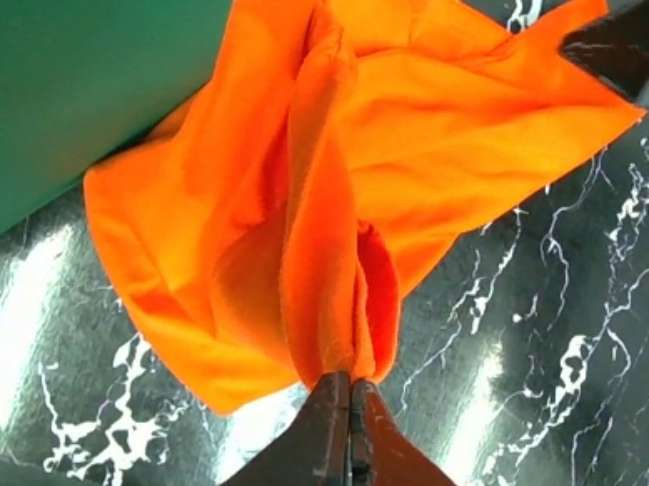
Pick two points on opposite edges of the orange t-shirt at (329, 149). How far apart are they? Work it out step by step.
Physical size ≈ 28.6 cm
Edges: (146, 336), (470, 8)
Size in the image = sqrt((470 - 146)^2 + (336 - 8)^2) = 461 px
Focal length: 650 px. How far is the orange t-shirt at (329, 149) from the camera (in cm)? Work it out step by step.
Distance from the camera = focal length * physical size / size in the image = 650 * 28.6 / 461 = 40.3 cm
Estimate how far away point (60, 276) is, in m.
0.38
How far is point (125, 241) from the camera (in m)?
0.33
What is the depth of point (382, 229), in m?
0.42
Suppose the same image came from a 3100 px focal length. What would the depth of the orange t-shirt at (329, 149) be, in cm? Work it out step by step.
Distance from the camera = focal length * physical size / size in the image = 3100 * 28.6 / 461 = 192.3 cm
